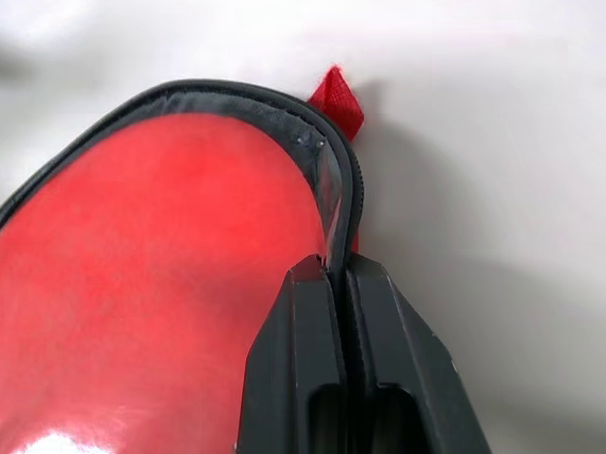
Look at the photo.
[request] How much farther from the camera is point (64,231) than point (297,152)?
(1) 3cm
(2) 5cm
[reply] 1
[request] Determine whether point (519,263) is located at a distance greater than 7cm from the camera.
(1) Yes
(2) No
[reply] 1
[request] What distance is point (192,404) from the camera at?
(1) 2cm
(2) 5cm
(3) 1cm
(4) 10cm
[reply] 4
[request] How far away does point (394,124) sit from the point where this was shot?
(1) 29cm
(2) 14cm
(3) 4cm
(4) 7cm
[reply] 2
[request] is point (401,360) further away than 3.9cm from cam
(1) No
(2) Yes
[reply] 2
